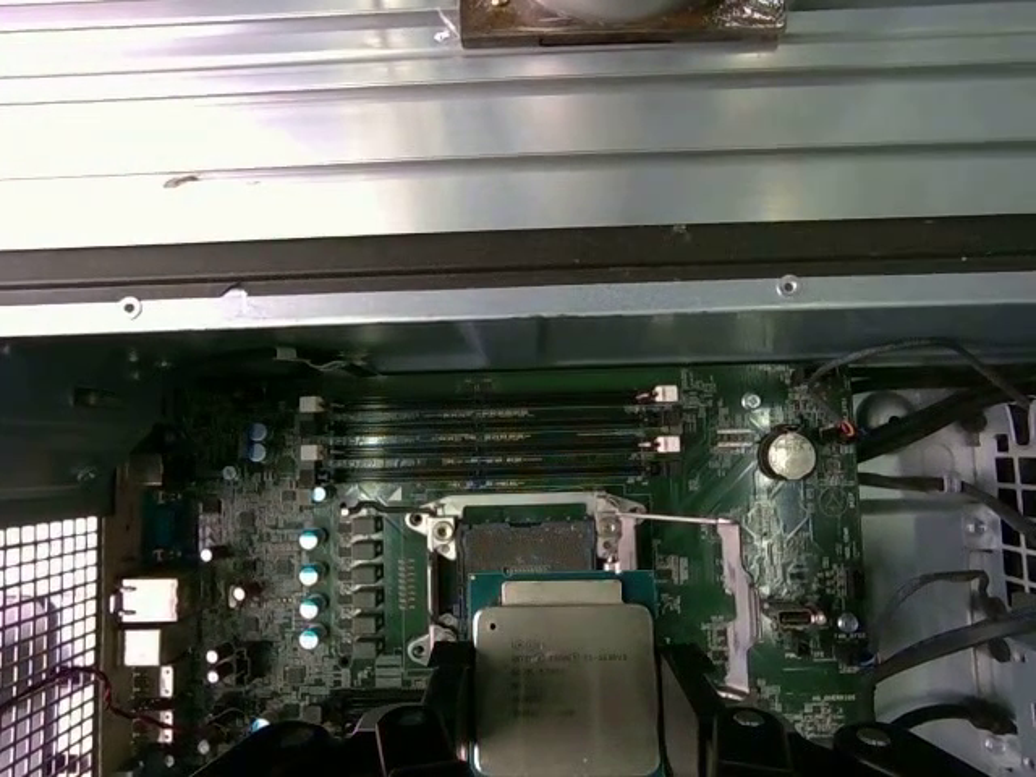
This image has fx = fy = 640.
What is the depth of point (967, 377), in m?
0.29
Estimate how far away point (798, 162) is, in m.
0.31
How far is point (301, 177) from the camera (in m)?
0.32
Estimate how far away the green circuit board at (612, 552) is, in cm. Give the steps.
Physical span ≈ 27.2 cm
Edges: (230, 559), (859, 549)
Apparent span = √((859 − 230)² + (559 − 549)²) = 629 px
Distance from the camera = focal length × physical span / apparent span = 640 × 27.2 / 629 = 27.7 cm
